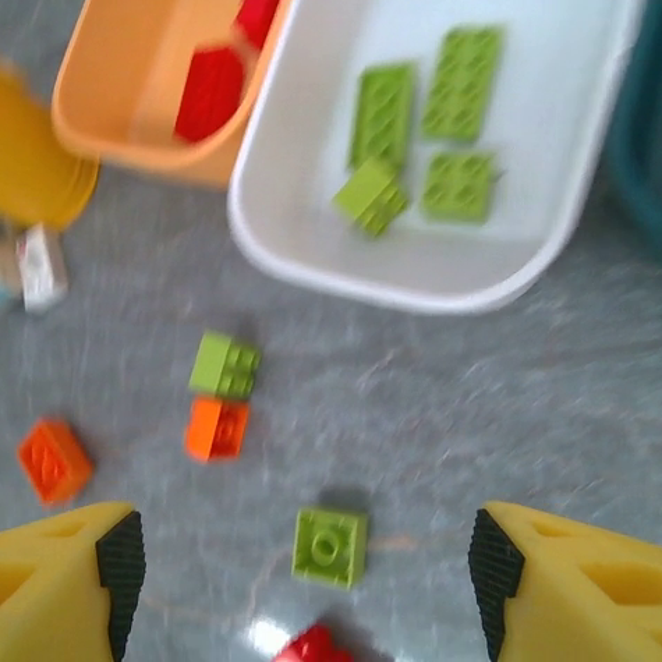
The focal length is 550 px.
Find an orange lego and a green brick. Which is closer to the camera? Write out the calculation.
Orange lego: at (57, 467), depth: about 35.2 cm
Green brick: at (331, 537), depth: about 26.8 cm
Compare the depths: 26.8 < 35.2
Closer to the camera: green brick
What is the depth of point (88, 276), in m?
0.404
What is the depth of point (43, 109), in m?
0.386
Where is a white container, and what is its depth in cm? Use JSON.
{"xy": [569, 41], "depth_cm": 28.4}
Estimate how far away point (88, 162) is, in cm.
41.2
